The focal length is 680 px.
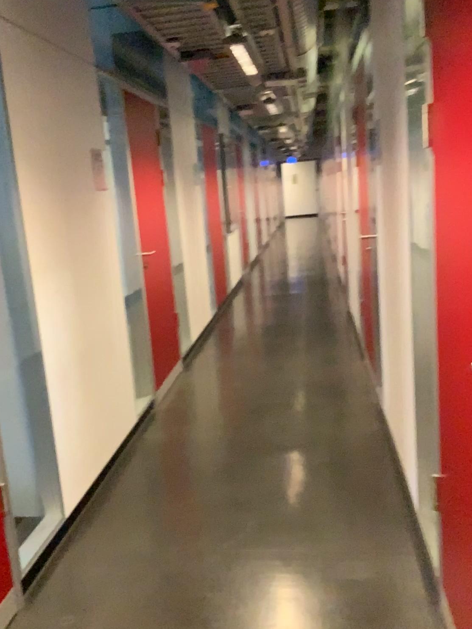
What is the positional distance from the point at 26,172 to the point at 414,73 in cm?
153

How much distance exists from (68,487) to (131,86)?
8.65 ft

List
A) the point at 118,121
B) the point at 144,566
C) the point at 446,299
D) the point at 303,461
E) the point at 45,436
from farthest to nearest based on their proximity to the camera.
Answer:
the point at 118,121
the point at 303,461
the point at 45,436
the point at 144,566
the point at 446,299

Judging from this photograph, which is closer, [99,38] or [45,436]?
[45,436]

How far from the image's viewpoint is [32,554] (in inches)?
107

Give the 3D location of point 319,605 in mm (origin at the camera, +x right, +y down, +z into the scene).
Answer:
(287, 1002, 2344)

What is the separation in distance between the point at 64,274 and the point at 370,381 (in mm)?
2509

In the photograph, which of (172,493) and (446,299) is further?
(172,493)

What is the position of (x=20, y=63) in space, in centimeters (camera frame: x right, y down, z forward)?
(-87, -101, 274)

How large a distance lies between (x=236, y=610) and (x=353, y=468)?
4.18 feet

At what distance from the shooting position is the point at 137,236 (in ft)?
14.7

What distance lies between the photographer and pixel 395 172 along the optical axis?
290 centimetres

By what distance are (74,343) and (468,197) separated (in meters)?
2.11

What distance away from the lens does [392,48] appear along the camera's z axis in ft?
9.19

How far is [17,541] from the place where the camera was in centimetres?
273

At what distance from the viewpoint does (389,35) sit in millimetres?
2851

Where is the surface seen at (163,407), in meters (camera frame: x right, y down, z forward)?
(-0.50, 0.64, 4.64)

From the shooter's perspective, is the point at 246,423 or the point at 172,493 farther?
the point at 246,423

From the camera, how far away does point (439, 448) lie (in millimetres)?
2132

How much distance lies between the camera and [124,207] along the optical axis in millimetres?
4196

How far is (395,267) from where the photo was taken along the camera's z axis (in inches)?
120

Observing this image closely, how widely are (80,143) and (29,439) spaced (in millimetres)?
1501

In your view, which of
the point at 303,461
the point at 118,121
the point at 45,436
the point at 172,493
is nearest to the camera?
the point at 45,436
